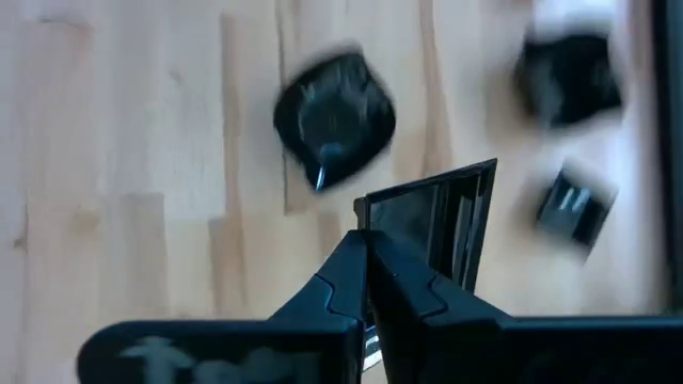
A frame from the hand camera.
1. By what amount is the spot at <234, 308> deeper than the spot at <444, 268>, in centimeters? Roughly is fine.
12
